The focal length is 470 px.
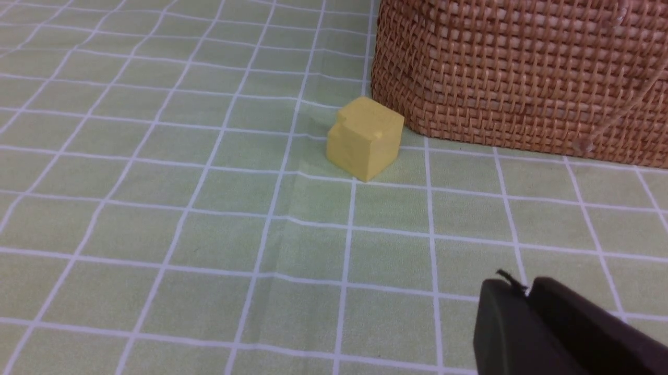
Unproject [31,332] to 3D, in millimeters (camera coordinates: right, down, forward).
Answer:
(-141, 64, 218)

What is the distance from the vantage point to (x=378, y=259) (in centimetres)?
26.1

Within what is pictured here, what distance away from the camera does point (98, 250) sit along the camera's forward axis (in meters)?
0.253

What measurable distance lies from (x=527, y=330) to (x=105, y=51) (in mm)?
410

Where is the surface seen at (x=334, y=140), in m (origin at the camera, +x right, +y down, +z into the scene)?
(-0.002, -0.034, 0.298)

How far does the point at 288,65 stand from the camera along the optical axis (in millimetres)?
399

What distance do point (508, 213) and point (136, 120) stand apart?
0.259 m

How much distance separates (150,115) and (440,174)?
208 mm

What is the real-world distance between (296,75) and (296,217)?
157 millimetres

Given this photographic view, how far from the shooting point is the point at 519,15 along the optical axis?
272 millimetres

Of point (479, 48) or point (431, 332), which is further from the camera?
point (479, 48)

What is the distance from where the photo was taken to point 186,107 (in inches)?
13.68

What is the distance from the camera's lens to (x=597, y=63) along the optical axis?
11.10 inches

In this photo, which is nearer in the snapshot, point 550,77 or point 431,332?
point 431,332

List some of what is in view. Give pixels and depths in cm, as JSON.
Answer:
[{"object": "yellow cube", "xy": [366, 138], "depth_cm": 27.9}, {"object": "checked tablecloth", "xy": [156, 234], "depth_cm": 26.3}]

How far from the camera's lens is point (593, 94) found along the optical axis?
29.5 cm

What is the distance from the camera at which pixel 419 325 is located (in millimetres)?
235
